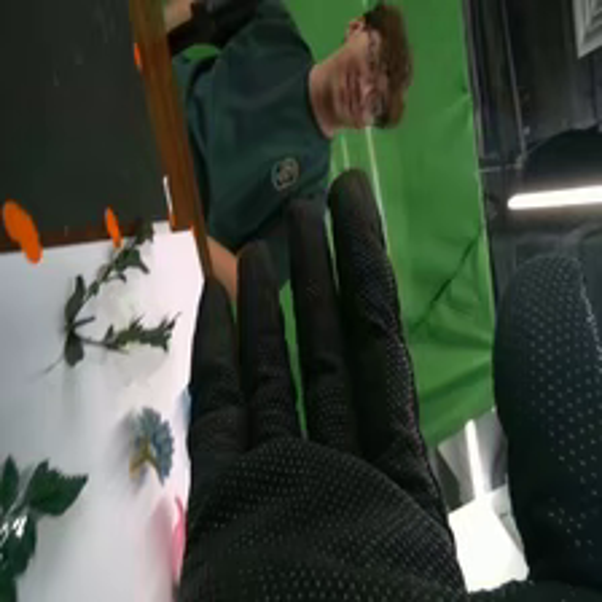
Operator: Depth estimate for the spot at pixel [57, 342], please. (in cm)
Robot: 17.9 centimeters
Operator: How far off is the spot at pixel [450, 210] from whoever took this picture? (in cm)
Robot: 129.8 centimeters
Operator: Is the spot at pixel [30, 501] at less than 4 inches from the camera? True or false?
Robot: False
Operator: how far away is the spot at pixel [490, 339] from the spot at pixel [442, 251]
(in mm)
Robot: 294 millimeters
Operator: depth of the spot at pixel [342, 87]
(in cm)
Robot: 80.7 centimeters
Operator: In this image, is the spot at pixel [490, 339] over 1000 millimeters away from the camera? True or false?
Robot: True
